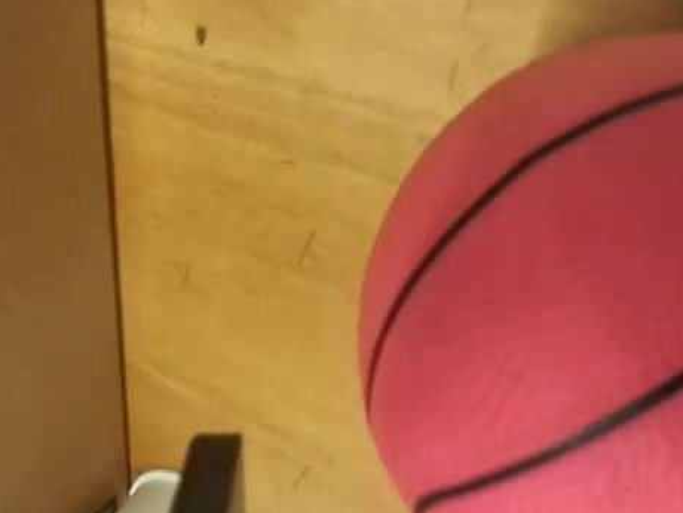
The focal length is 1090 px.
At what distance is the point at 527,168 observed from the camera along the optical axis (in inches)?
7.28

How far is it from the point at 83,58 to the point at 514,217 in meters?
0.22

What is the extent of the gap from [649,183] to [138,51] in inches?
8.88

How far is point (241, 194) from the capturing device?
36.6cm

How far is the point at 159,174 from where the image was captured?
38.7 centimetres

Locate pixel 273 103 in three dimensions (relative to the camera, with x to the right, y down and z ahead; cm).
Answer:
(-2.1, -4.6, 33.6)

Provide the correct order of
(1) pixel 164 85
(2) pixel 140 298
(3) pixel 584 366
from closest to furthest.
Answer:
(3) pixel 584 366
(1) pixel 164 85
(2) pixel 140 298

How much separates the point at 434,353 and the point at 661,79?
61 mm

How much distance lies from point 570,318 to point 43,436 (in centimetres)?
30.6

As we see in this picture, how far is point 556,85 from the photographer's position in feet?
0.64

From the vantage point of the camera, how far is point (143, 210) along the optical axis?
403 mm

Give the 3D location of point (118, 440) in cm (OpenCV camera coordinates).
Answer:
(-10.0, 8.3, 48.4)

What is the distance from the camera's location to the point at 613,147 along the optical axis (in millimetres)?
181

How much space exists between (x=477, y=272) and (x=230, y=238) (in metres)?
0.21

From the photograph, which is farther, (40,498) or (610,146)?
(40,498)

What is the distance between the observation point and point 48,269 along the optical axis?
39.0 centimetres

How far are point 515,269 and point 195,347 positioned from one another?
10.39 inches

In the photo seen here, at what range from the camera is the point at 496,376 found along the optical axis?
0.578 ft

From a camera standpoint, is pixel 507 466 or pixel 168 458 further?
pixel 168 458

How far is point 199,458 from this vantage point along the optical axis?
0.477 ft

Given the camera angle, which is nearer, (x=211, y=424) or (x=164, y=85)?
(x=164, y=85)

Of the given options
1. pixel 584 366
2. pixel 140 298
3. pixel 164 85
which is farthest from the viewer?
pixel 140 298

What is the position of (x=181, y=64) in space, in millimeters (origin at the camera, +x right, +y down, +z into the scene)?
(-51, -61, 352)
